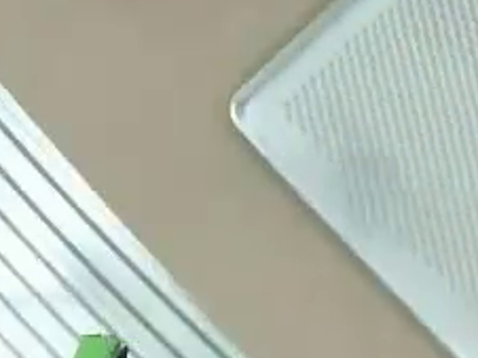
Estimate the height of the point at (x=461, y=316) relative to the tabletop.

0.0 centimetres

